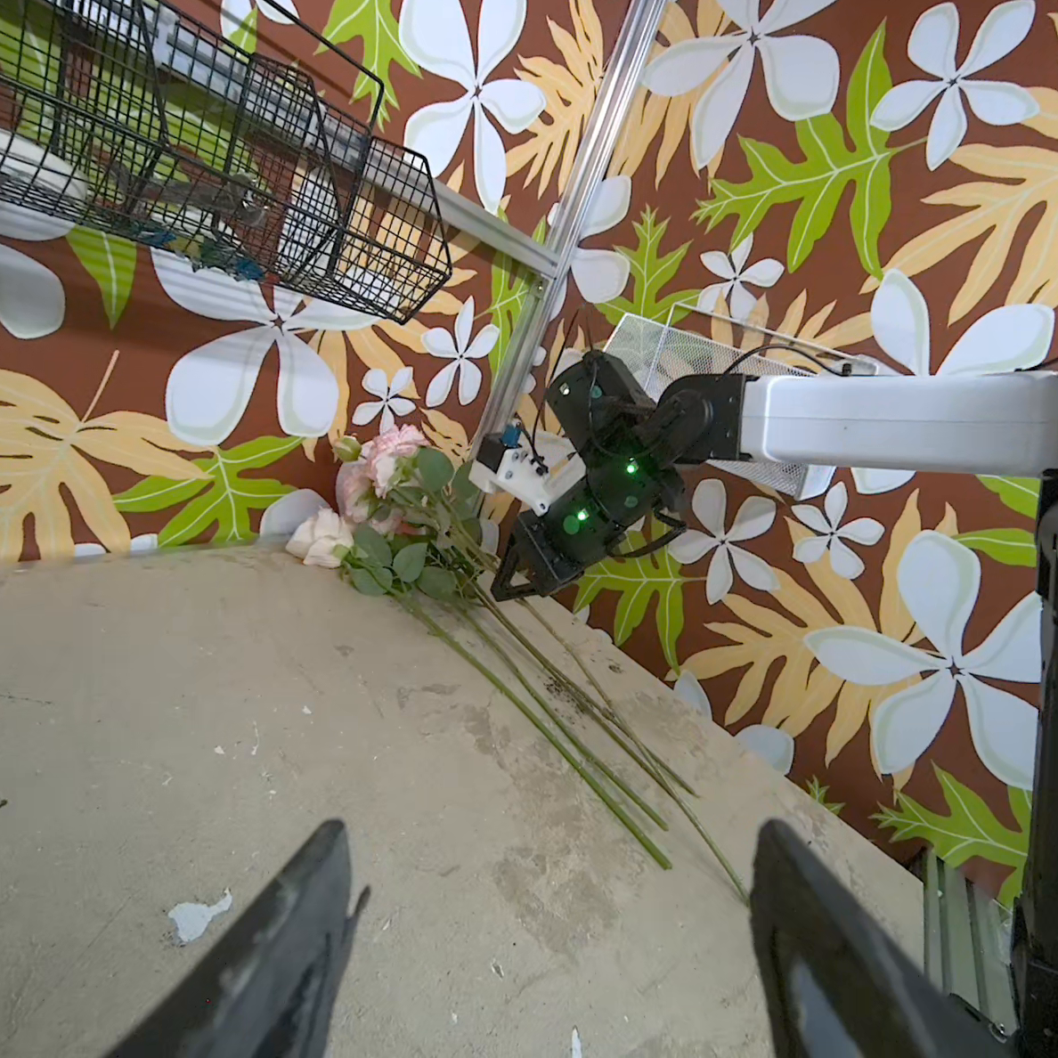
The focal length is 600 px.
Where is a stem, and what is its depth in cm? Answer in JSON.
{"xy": [406, 603], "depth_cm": 66.0}
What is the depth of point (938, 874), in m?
0.629
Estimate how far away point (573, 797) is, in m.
0.508
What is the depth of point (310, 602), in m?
0.591
